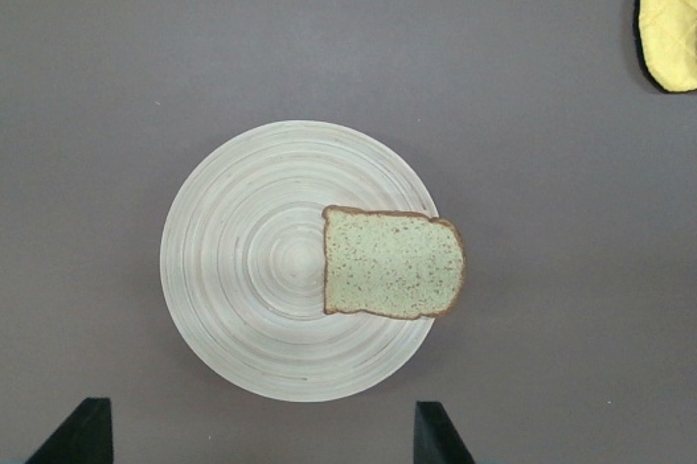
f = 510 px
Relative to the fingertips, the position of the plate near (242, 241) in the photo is higher.
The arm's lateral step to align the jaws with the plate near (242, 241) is 0.05 metres to the left.
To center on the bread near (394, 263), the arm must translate right.
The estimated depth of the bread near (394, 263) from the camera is 0.52 metres.
